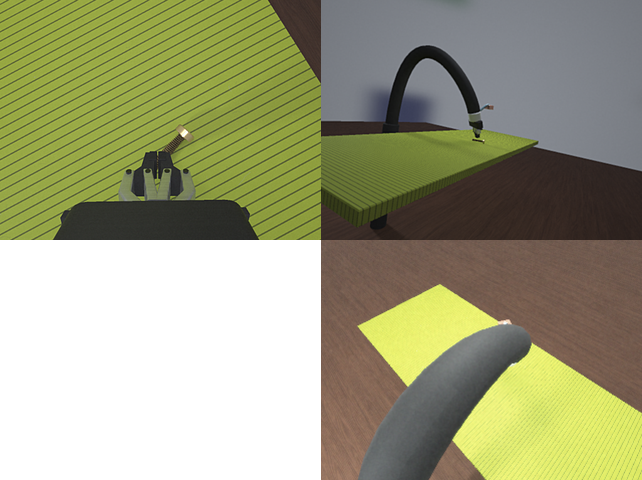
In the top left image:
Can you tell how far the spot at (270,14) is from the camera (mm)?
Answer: Approximately 187 millimetres.
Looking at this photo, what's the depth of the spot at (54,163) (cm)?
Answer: Depth: 19.9 centimetres.
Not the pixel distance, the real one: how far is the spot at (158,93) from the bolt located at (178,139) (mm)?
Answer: Straight line: 62 millimetres.
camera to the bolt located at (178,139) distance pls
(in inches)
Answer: That's 7.0 inches.
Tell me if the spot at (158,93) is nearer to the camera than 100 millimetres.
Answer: no
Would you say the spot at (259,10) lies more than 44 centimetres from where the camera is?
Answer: no
